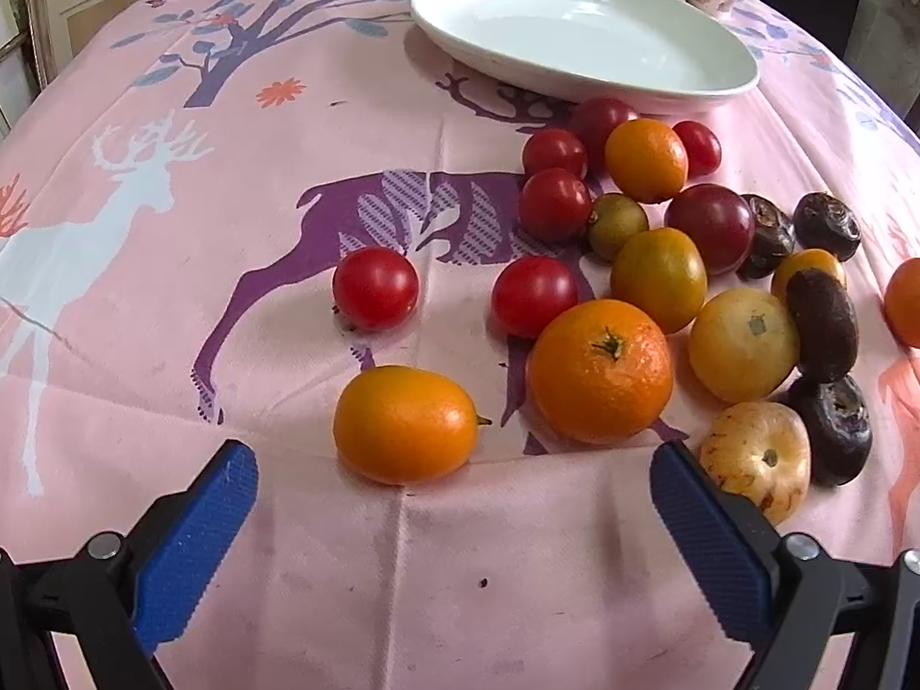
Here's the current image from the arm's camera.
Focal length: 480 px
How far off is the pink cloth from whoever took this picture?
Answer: 0.113 m.
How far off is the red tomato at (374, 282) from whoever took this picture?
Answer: 0.157 m.
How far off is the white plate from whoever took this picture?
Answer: 0.321 m.
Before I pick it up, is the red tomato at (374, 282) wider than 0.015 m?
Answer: Yes.
